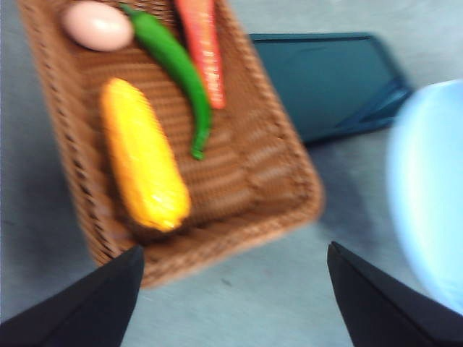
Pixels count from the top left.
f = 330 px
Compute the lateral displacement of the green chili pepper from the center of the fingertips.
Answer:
Left: 85 mm
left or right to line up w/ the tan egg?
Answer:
Left
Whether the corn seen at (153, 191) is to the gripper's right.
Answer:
No
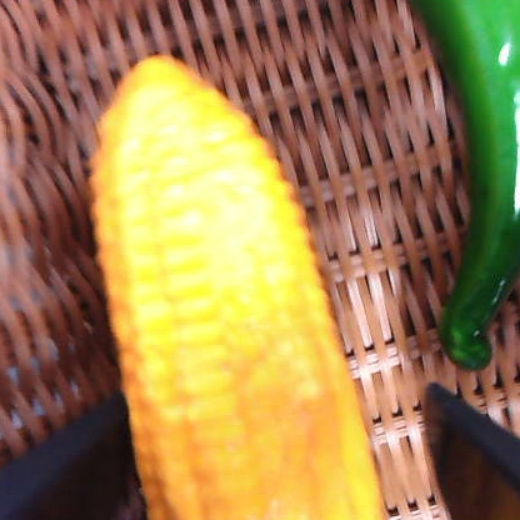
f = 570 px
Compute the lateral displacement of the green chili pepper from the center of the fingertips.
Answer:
Right: 40 mm
